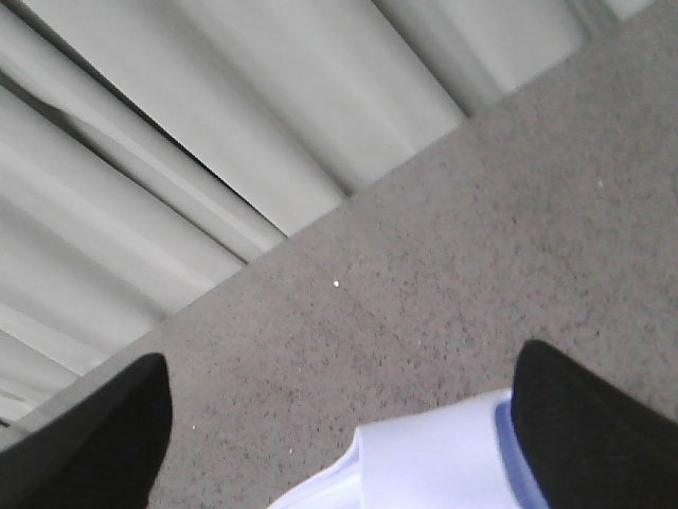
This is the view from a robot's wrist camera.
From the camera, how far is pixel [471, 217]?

44.8 centimetres.

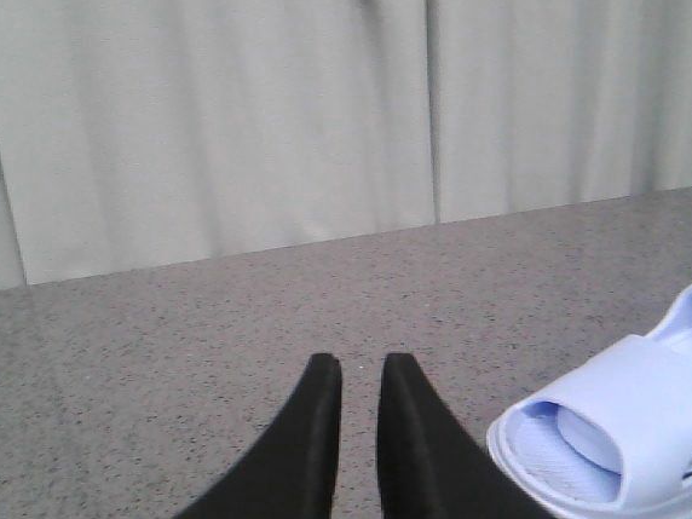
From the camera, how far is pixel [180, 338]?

49.7 centimetres.

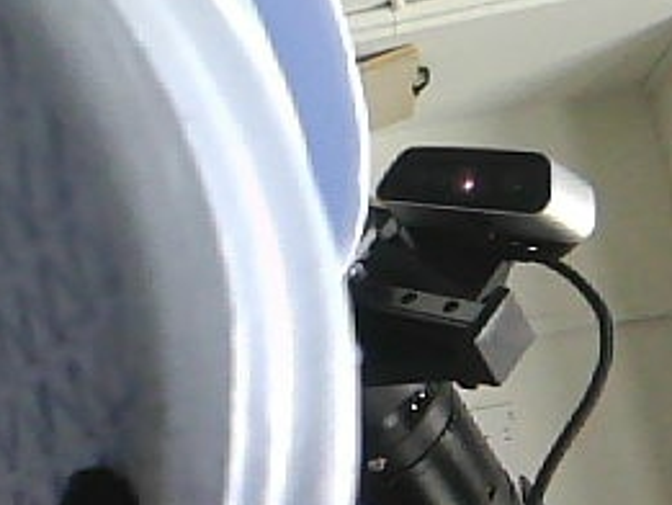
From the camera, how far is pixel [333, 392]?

9.6 centimetres.

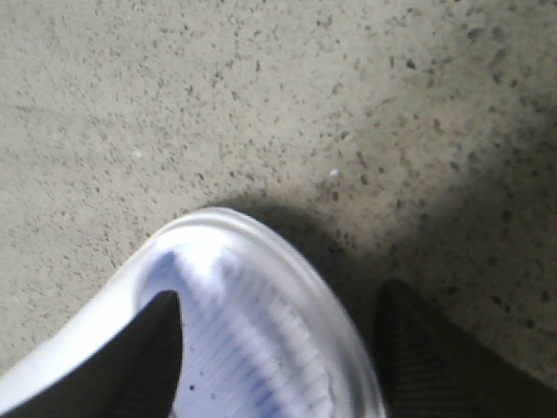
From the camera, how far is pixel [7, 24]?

26.8 centimetres.

